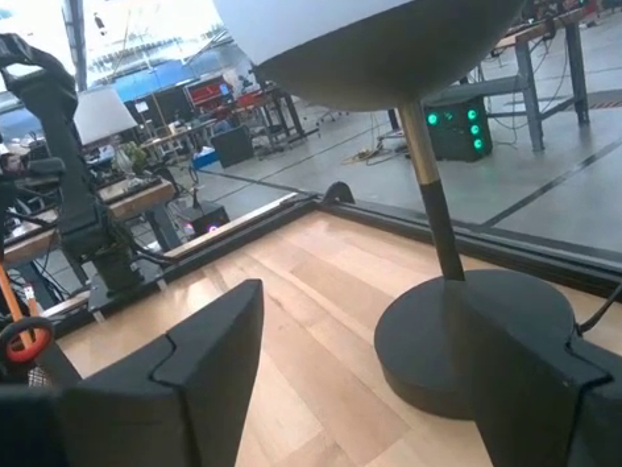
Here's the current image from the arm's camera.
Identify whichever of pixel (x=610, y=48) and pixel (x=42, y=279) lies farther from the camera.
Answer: pixel (x=610, y=48)
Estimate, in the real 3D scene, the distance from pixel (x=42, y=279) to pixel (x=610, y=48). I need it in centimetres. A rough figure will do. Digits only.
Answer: 609
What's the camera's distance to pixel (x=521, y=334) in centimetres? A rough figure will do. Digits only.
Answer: 8
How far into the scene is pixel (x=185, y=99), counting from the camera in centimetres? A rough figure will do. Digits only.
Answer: 503
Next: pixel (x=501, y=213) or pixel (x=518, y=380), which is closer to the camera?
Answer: pixel (x=518, y=380)
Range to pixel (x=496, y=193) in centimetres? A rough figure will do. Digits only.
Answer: 272
